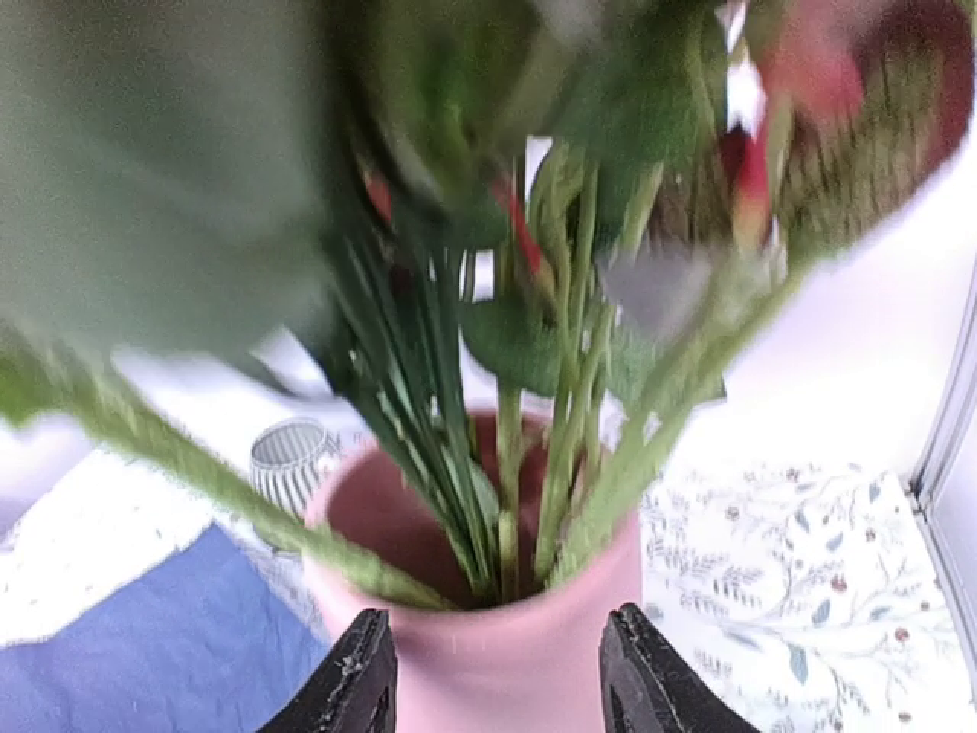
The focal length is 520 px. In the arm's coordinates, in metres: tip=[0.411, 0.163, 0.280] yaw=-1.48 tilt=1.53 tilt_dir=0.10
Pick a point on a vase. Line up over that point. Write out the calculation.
Vase: pixel (513, 668)
Going straight down, the gripper lands at: (500, 641)
Gap right in the picture ~ 0.002 m
Gap up in the picture ~ -0.001 m
Picture right, in the arm's axes = (cos(yaw), sin(yaw)) = (cos(-1.48), sin(-1.48)) = (0.091, -0.996)
Picture up, in the arm's axes = (-sin(yaw), cos(yaw)) = (0.996, 0.091)
Move = gap right * picture right + gap up * picture up = 0.002 * (0.091, -0.996) + (-0.001) * (0.996, 0.091) = (-0.001, -0.002) m
New position = tip + move = (0.411, 0.163) + (-0.001, -0.002) = (0.410, 0.161) m
Distance to move = sqrt((-0.001)**2 + (-0.002)**2) = 0.002 m
Lined up to begin with (within 0.02 m)? 0.002 < 0.02, so yes
